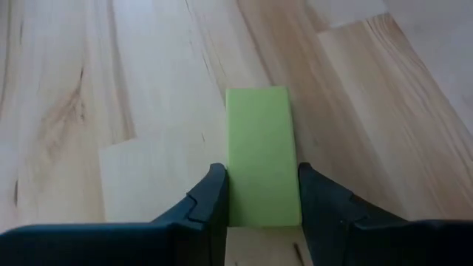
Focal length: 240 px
- measured depth of the pale green block: 9cm
- the pale green block longest dimension: 6cm
- the pale green block_width: 3cm
